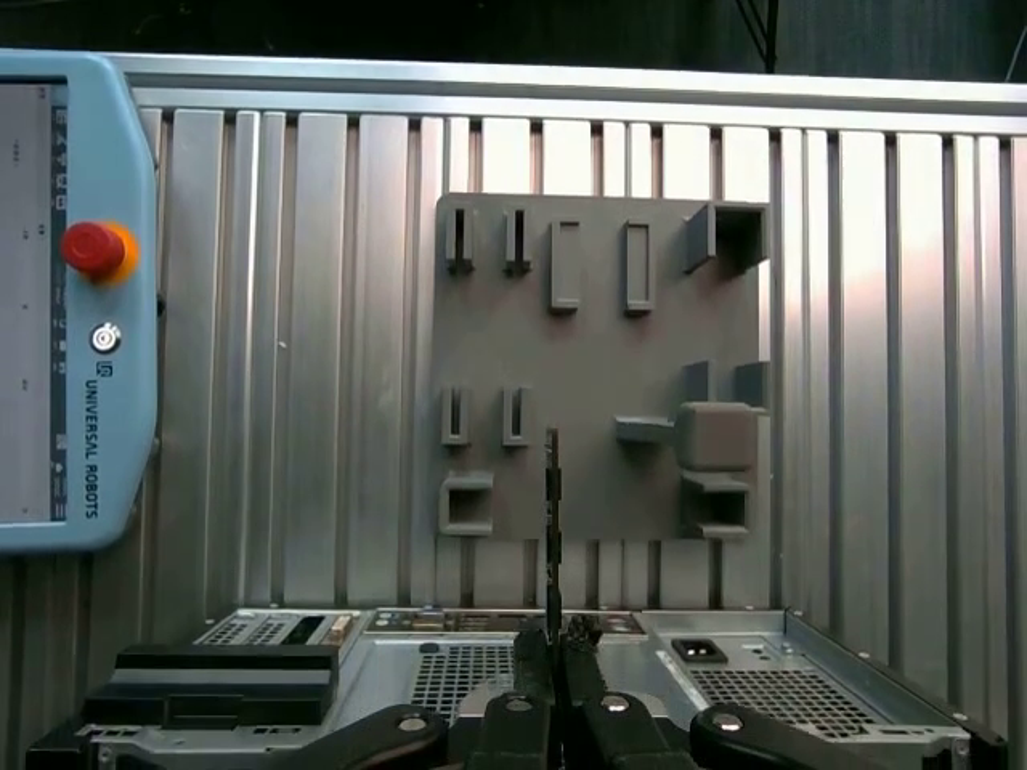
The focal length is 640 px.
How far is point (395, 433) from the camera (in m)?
0.40
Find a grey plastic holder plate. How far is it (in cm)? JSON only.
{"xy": [575, 316], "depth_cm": 40.3}
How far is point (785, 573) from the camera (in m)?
0.41
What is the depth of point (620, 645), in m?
0.34
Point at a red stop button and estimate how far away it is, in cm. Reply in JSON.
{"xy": [90, 247], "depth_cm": 34.7}
